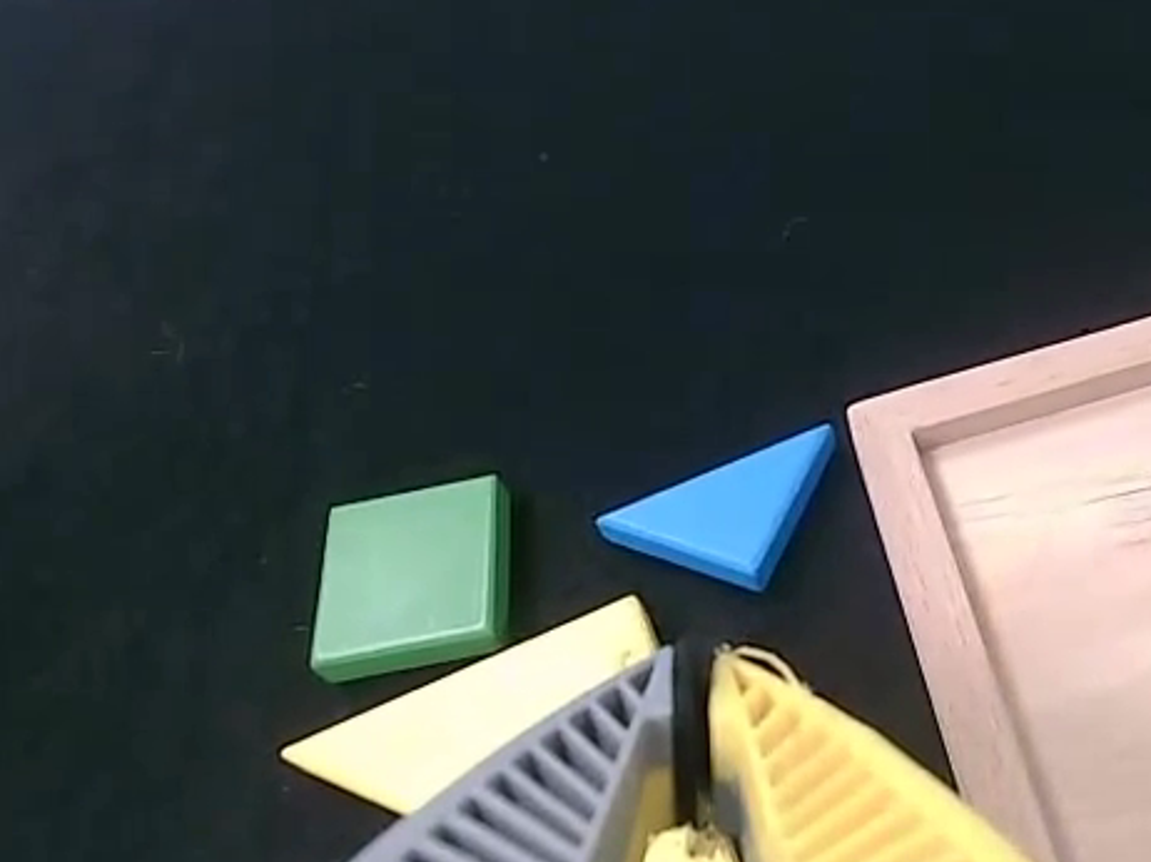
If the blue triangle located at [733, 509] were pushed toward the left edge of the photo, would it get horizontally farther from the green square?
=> no
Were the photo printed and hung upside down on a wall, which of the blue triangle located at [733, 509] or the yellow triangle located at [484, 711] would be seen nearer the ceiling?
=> the yellow triangle
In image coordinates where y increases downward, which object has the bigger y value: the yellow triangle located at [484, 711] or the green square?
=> the yellow triangle
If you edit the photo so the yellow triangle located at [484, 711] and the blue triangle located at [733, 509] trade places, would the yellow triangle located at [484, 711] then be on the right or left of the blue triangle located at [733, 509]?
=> right
